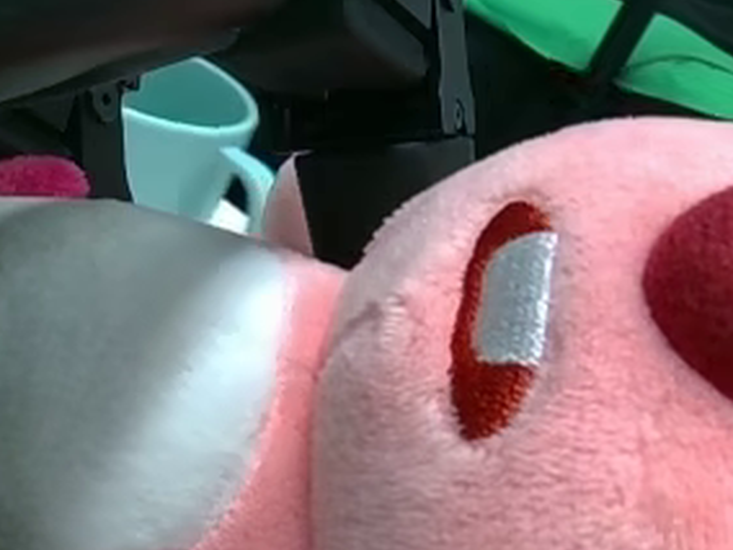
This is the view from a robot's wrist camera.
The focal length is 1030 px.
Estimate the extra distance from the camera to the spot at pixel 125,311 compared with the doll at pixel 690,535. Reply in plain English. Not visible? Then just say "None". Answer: Around 0.033 m deeper.
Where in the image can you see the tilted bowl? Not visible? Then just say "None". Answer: None
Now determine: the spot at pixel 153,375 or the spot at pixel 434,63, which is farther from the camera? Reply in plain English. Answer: The spot at pixel 434,63 is the farther one.
